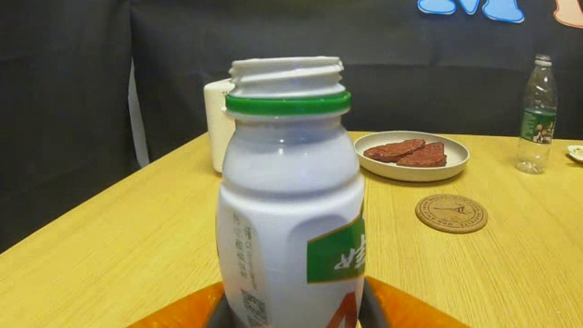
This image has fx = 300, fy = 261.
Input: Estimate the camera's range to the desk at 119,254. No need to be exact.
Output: About 0.26 m.
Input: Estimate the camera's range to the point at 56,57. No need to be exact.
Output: About 0.52 m.
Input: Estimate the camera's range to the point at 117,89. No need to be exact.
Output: About 0.71 m.
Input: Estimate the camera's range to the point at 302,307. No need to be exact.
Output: About 0.10 m.
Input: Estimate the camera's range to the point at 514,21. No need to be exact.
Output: About 0.59 m.
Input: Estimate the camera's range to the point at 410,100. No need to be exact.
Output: About 0.72 m.
